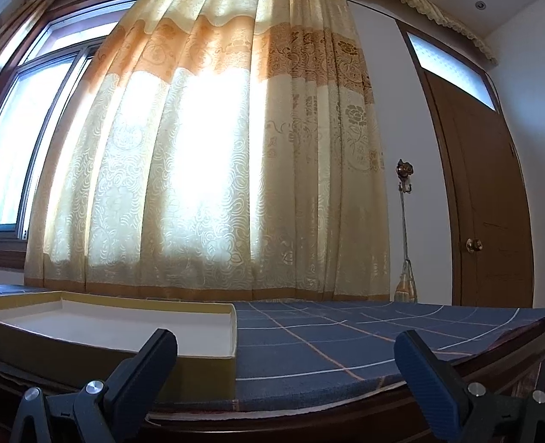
Operator: Who is nearer to the camera, the spot at (337, 299) or the spot at (159, 417)?
Robot: The spot at (159, 417)
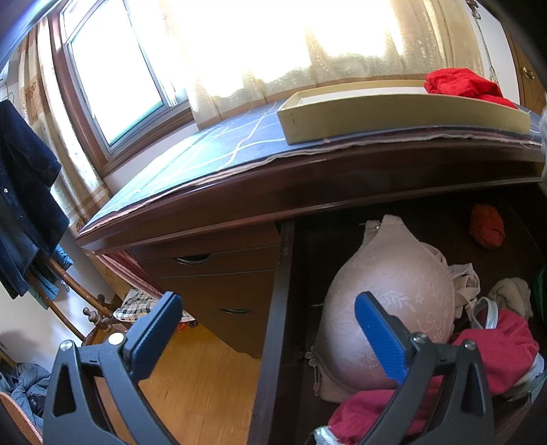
Operator: Who is nearer to the camera, the spot at (110, 168) or the spot at (296, 340)?
Robot: The spot at (296, 340)
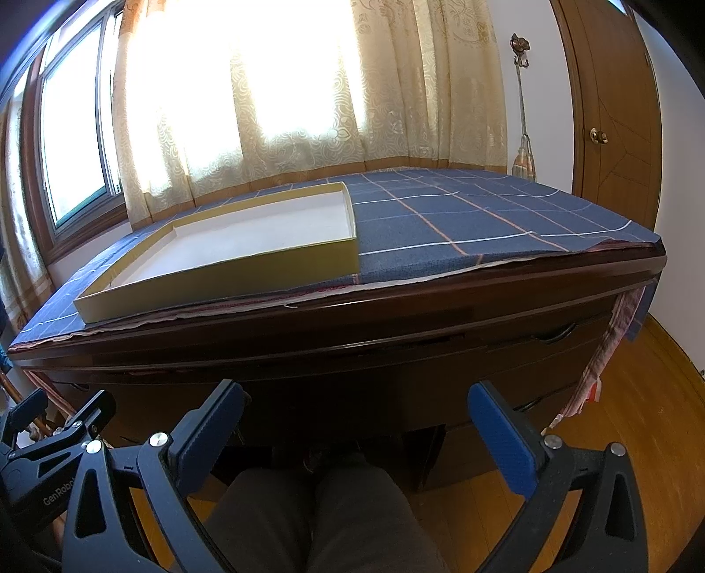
Operator: Who is nearer to the camera, the spot at (224, 184) or the spot at (181, 318)?
Robot: The spot at (181, 318)
